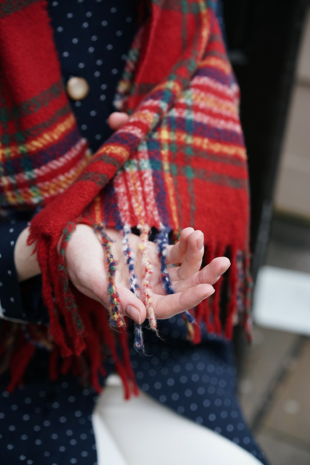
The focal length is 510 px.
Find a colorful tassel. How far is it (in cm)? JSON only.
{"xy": [132, 284], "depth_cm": 44.7}
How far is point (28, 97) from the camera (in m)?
0.511
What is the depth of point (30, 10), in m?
0.504
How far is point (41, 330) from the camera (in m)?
0.611
